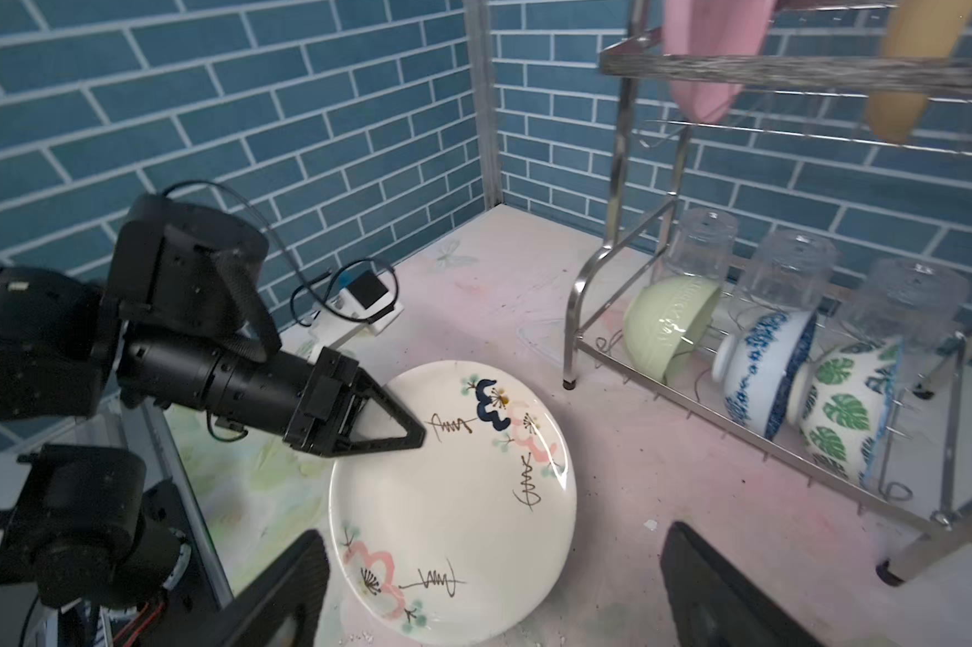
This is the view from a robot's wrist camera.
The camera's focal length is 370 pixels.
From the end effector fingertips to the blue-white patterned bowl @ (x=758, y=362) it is 30.9 cm.
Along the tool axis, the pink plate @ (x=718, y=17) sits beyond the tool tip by 32.7 cm.
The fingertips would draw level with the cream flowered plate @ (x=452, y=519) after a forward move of 14.2 cm.
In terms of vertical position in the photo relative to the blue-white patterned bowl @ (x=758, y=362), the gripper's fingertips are further down.
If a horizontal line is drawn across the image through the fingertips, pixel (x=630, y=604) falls below it.
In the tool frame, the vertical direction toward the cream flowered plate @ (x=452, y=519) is down.
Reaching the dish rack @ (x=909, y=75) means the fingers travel 19.2 cm to the right, 10.9 cm up and 13.6 cm forward.
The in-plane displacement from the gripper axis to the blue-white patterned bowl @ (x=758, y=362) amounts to 22.4 cm to the right and 7.2 cm down.
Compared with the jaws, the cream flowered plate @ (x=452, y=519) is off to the left.
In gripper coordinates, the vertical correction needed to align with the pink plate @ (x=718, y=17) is 16.7 cm up.
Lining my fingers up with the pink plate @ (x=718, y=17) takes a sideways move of 19.6 cm to the right.
